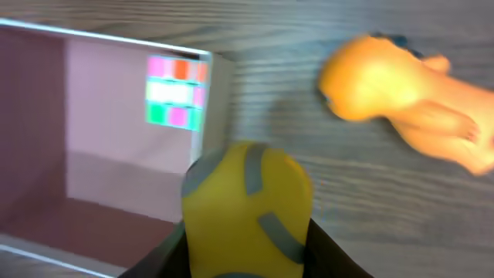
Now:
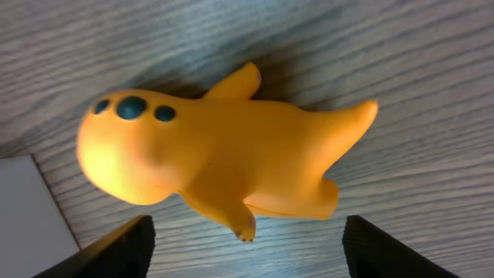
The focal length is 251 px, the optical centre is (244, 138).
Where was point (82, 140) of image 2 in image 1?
[357, 51]
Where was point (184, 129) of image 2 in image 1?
[427, 68]
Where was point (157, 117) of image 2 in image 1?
[413, 54]
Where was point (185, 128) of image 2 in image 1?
[427, 68]
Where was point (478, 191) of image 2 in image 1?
out of view
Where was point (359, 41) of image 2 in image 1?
out of view
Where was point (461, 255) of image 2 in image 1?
out of view
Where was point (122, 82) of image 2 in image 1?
[341, 38]
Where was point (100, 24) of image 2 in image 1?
out of view
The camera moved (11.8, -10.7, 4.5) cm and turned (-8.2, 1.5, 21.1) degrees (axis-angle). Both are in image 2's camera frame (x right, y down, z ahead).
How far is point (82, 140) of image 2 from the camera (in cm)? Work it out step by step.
In image 1: (357, 51)
Lens distortion: small
Without the rotation = (357, 51) rotated by (8.2, -1.5, -21.1) degrees = (309, -27)
Parallax in x = 309 - 82 = 227 px
Pixels from centre = 309 - 244 = 65 px
Depth = (focal length * move right - pixels from centre * move ahead) / parallax = (251 * 11.8 - 65 * 4.5) / 227 = (2961.8 - 292.5) / 227 = 2669.3 / 227 = 11.8 cm
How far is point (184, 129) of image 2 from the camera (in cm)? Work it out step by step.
In image 1: (427, 68)
Lens distortion: small
Without the rotation = (427, 68) rotated by (8.2, -1.5, -21.1) degrees = (384, -35)
Parallax in x = 384 - 184 = 200 px
Pixels from centre = 384 - 244 = 140 px
Depth = (focal length * move right - pixels from centre * move ahead) / parallax = (251 * 11.8 - 140 * 4.5) / 200 = (2961.8 - 630) / 200 = 2331.8 / 200 = 11.7 cm
